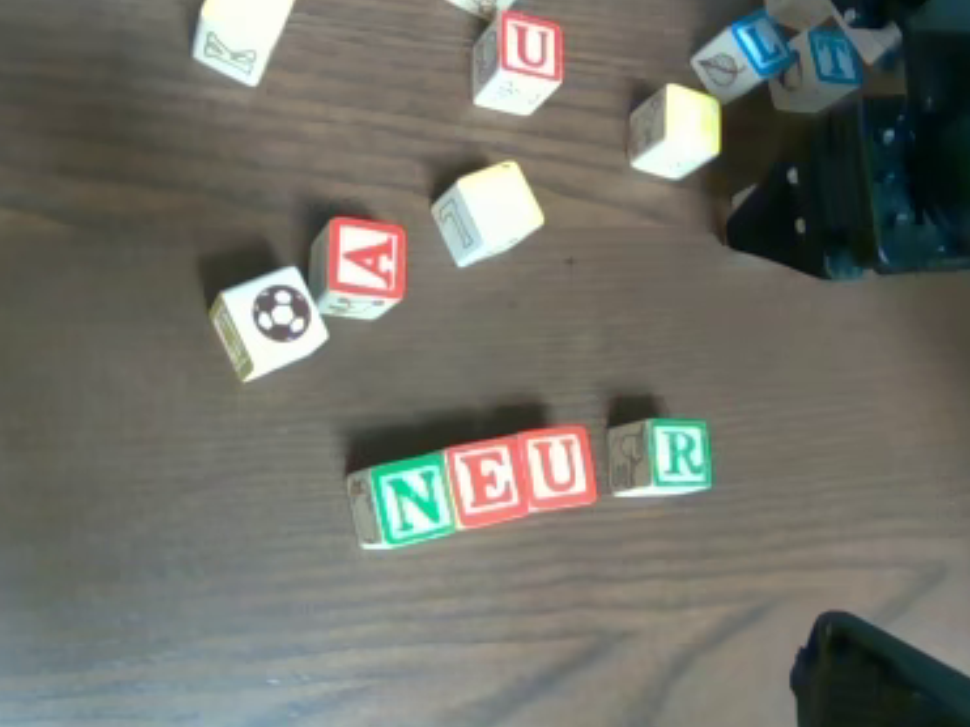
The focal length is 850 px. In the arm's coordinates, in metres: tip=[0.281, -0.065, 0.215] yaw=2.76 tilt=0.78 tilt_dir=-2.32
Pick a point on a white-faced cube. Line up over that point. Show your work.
White-faced cube: pixel (490, 215)
Spot straight below the gripper: (161, 610)
Error right in the picture ≈ 0.113 m
Error up in the picture ≈ 0.153 m
Picture right, in the arm's axes = (cos(yaw), sin(yaw)) = (cos(2.76), sin(2.76)) = (-0.928, 0.372)
Picture up, in the arm's axes = (-sin(yaw), cos(yaw)) = (-0.372, -0.928)
Move = error right × picture right + error up × picture up = 0.113 × (-0.928, 0.372) + 0.153 × (-0.372, -0.928) = (-0.162, -0.100) m
New position = tip + move = (0.281, -0.065) + (-0.162, -0.100) = (0.119, -0.165) m
Length of the move = √((-0.162)² + (-0.100)²) = 0.190 m
Already lined up (within 0.02 m)? 0.190 ≥ 0.02, so no
